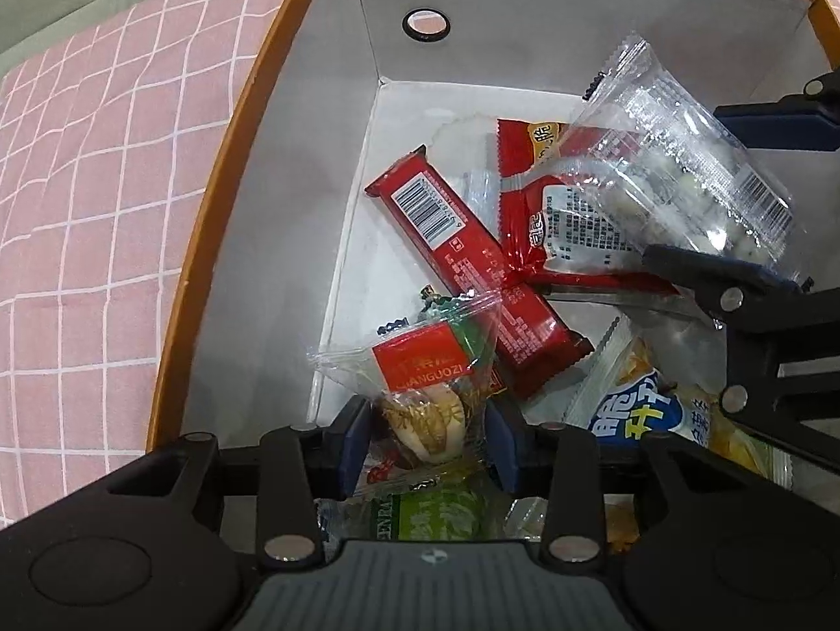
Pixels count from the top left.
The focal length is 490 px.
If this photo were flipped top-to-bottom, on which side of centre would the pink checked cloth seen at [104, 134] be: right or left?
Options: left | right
left
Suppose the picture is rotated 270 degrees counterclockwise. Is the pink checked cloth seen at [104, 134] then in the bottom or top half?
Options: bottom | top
top
